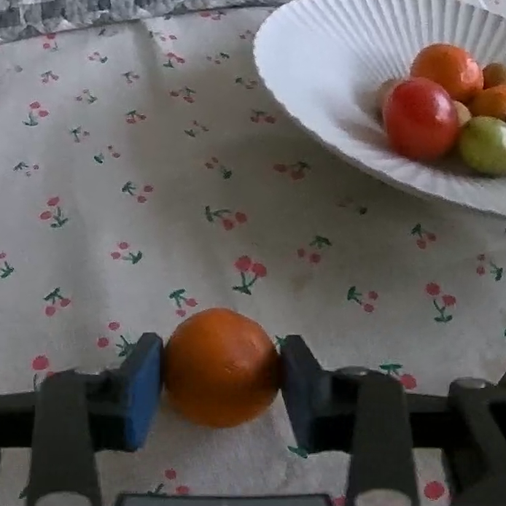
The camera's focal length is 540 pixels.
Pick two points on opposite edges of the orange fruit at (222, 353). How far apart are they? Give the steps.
Physical span ≈ 3.3 cm
Edge pixels: (222, 308), (222, 427)
Apparent span = 427 - 308 = 119 px
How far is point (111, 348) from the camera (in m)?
0.185
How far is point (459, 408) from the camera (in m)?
0.083
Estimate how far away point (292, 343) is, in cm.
13.5
